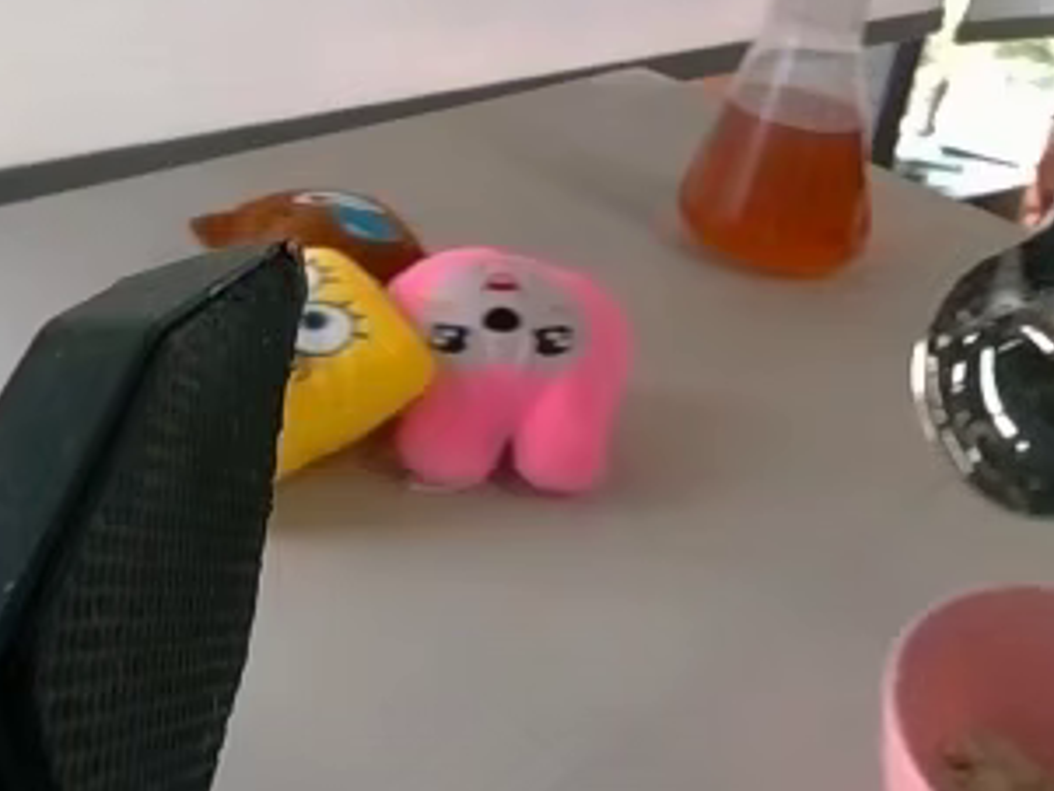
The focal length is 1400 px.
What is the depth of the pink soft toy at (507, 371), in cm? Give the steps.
True size ≈ 6.7 cm
Endpoints: (439, 371), (625, 371)
Size in the image = 625 - 439 = 186 px
Distance = focal length × true size / size in the image = 1400 × 6.7 / 186 = 50.4 cm
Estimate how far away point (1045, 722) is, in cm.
38.8
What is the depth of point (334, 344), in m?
0.463
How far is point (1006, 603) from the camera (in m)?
0.391
